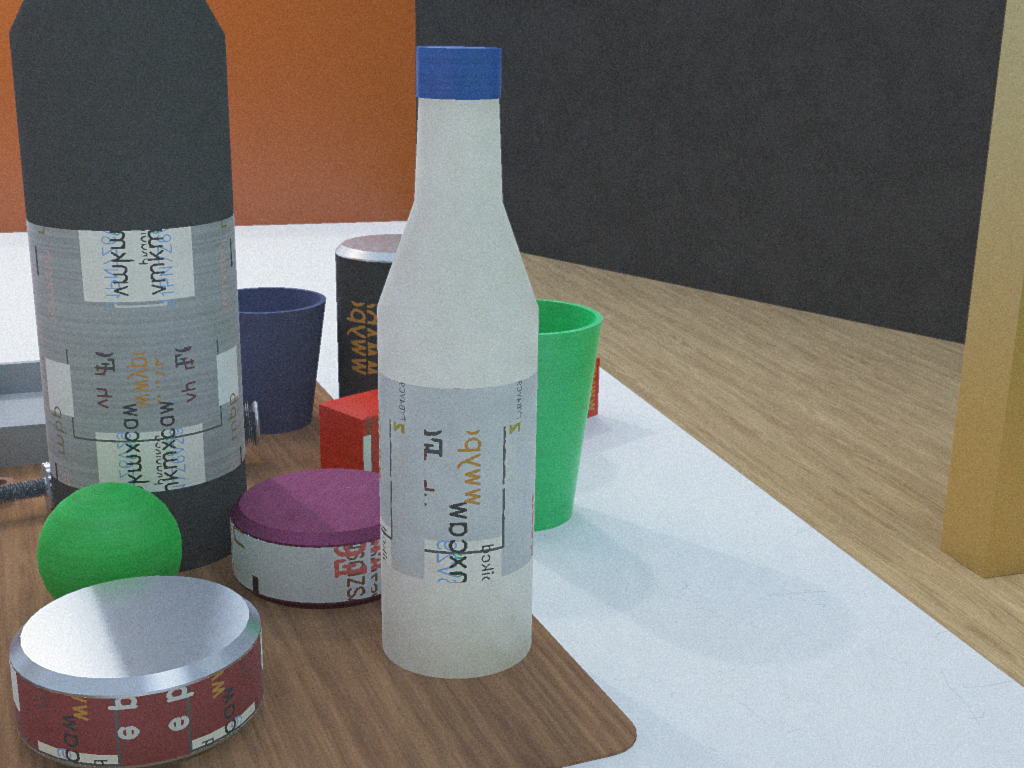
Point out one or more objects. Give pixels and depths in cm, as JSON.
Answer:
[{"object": "ball", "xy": [107, 538], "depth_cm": 48.3}]

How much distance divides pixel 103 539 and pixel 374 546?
0.356 ft

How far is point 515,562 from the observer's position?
18.46 inches

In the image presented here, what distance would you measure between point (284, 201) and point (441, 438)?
110.5 cm

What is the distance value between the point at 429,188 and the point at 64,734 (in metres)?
0.219

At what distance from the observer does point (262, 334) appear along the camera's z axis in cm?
71.7

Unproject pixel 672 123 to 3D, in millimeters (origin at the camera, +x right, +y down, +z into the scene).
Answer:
(602, -978, 4651)

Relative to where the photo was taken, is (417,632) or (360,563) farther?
(360,563)

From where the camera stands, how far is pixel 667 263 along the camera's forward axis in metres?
4.793

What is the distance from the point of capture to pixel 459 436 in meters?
0.444

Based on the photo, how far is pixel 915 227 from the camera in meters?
4.000

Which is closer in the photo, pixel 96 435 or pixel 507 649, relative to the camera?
pixel 507 649

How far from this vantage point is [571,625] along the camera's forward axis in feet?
1.696

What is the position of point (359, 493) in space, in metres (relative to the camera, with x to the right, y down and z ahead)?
(-0.069, 0.049, 0.558)

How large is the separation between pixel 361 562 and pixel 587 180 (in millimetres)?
4608

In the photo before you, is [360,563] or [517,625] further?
[360,563]

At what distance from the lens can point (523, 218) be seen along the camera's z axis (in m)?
5.340

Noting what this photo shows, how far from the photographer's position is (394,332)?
44.3cm
